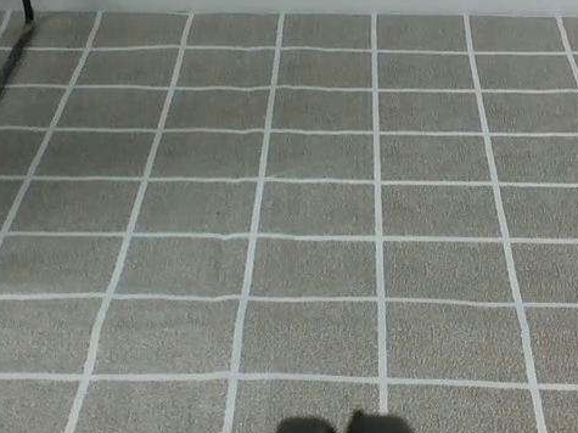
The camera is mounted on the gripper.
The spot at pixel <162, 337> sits 367 mm from the camera.
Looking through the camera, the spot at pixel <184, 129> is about 476 mm away.
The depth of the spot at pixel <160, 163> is 454 mm.
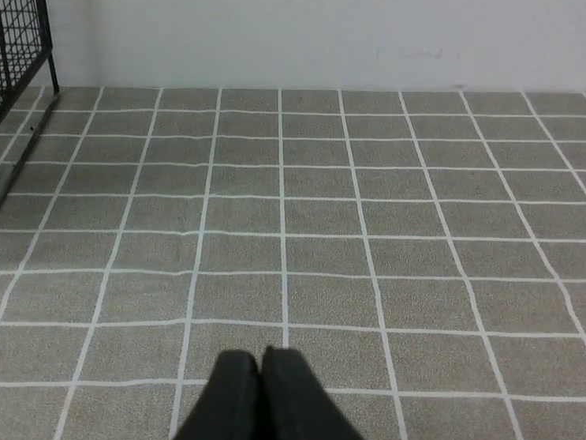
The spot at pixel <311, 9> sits 544 mm from the camera.
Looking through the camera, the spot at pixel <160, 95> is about 555 mm away.
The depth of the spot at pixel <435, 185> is 470 mm.
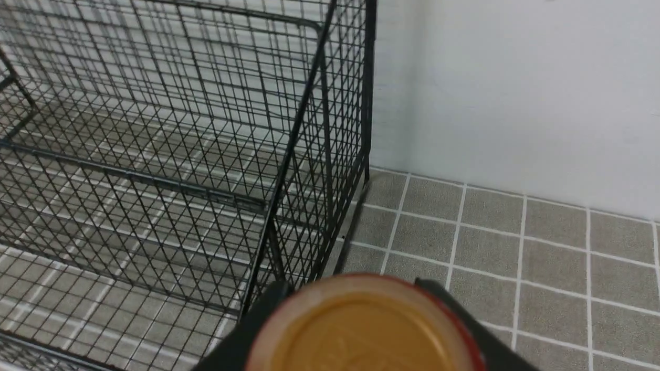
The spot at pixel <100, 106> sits 502 mm from the camera.
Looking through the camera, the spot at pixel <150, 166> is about 440 mm away.
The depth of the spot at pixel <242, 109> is 449 mm.
